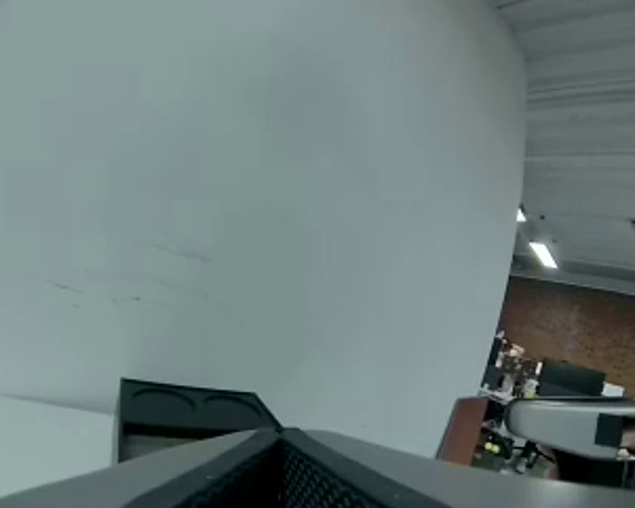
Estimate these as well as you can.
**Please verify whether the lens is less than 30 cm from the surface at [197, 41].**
No.

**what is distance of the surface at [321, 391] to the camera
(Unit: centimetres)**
69.0 cm.

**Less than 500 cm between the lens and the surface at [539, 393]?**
Yes.

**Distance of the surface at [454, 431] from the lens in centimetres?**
123.9 cm.

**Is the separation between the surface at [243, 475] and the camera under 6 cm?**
No.

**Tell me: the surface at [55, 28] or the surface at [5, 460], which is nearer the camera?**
The surface at [5, 460].

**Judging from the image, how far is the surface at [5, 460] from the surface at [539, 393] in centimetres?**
354.7 cm.

